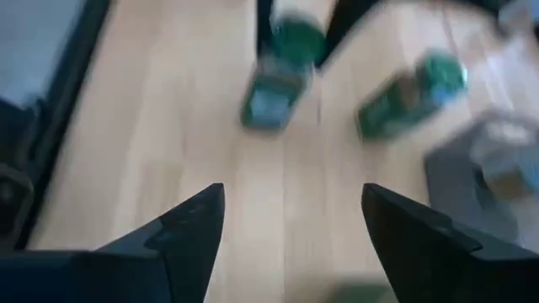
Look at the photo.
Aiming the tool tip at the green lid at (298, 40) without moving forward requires 1.0 cm to the right and 6.1 cm up.
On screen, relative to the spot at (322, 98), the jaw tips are lower.
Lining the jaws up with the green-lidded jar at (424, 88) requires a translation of 11.8 cm to the right and 2.5 cm up.
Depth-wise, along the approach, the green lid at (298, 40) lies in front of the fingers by 11.0 cm.
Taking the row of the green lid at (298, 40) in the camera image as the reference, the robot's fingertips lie below it.
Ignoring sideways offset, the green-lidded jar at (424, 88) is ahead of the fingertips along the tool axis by 13.5 cm.
